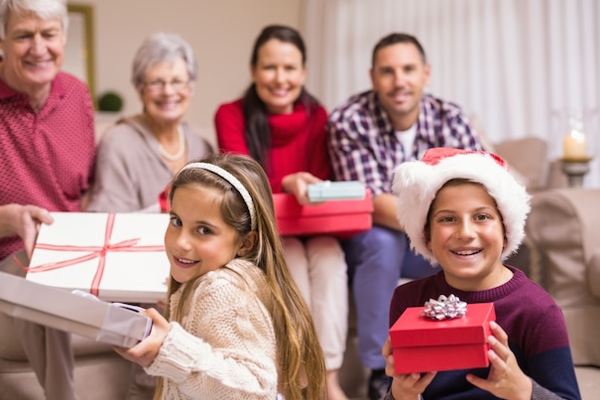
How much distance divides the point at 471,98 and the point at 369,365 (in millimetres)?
2354

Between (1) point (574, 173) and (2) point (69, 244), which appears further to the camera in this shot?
(1) point (574, 173)

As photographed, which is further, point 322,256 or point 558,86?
point 558,86

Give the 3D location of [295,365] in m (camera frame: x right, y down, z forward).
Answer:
(-0.01, 0.30, 1.46)

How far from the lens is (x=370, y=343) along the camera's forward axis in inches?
98.4

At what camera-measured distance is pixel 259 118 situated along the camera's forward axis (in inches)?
115

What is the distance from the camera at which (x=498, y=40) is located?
13.9 feet

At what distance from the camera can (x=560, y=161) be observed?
3.33 meters

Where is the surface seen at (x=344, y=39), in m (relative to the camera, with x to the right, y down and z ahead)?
(0.29, -1.06, 5.32)

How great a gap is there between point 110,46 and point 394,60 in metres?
3.11

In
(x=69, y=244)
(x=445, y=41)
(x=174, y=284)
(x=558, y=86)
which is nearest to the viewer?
(x=174, y=284)

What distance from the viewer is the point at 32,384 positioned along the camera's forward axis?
7.69 feet

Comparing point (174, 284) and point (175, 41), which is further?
point (175, 41)

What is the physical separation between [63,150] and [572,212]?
1.69 m

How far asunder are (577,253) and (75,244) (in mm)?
1653

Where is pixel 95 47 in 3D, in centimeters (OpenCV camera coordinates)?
(-138, -103, 542)

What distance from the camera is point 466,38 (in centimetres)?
447

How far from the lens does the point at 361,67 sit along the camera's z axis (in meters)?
5.24

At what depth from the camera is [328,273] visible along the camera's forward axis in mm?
2561

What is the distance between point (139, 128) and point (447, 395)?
1665 mm

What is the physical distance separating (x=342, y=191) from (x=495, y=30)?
220 cm

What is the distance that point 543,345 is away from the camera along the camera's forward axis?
1365 mm

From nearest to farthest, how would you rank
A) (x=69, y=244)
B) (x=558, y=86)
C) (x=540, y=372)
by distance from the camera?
(x=540, y=372) < (x=69, y=244) < (x=558, y=86)
